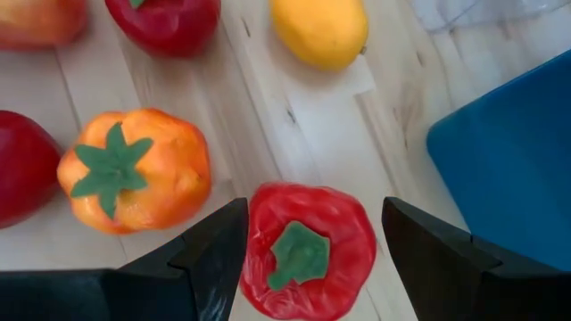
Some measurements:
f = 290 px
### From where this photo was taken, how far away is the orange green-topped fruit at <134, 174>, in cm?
14.6 cm or so.

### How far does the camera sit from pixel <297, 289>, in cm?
Pixel <297, 289> sits about 13.5 cm away.

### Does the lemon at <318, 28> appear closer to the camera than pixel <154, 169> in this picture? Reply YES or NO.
NO

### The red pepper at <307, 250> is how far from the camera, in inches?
5.4 in or so.

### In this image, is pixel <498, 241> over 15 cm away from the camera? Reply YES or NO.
YES

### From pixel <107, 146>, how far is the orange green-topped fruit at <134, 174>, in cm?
approx 2.2 cm

